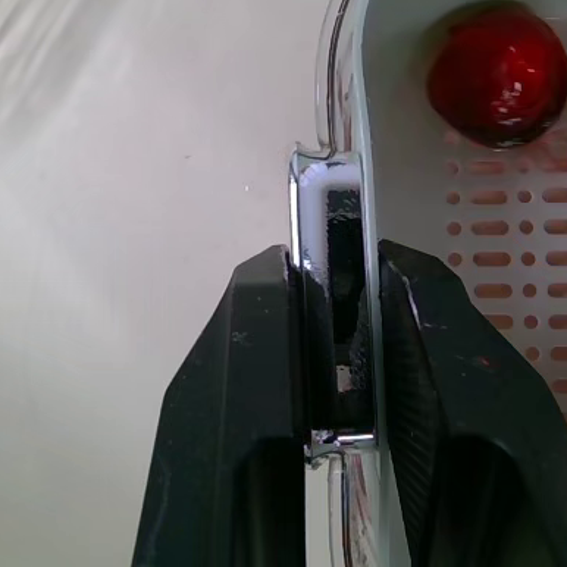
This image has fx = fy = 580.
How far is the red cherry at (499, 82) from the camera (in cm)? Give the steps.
Actual span: about 2.9 cm
Endpoints: (473, 138), (532, 15)
Apparent span = sqrt((532 - 473)^2 + (138 - 15)^2) = 136 px
Distance = focal length * actual span / apparent span = 580 * 2.9 / 136 = 12.4 cm
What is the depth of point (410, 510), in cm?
6.8
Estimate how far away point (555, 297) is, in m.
0.14
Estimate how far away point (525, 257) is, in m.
0.14
